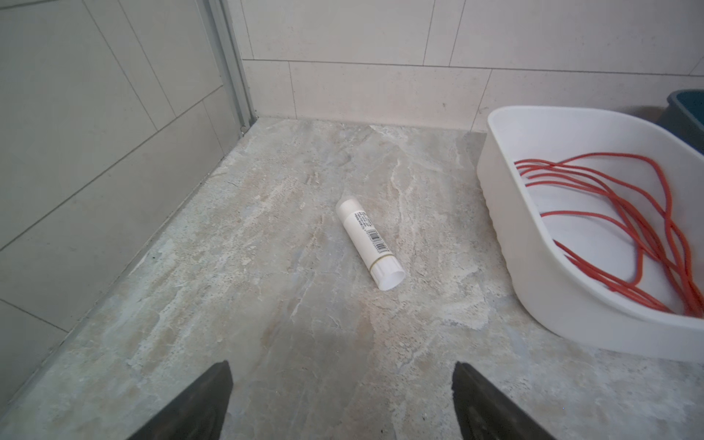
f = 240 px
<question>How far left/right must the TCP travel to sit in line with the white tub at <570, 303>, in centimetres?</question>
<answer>Roughly 14.3 centimetres to the right.</answer>
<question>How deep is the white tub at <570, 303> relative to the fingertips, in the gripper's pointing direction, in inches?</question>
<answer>About 2.1 inches along the axis.</answer>
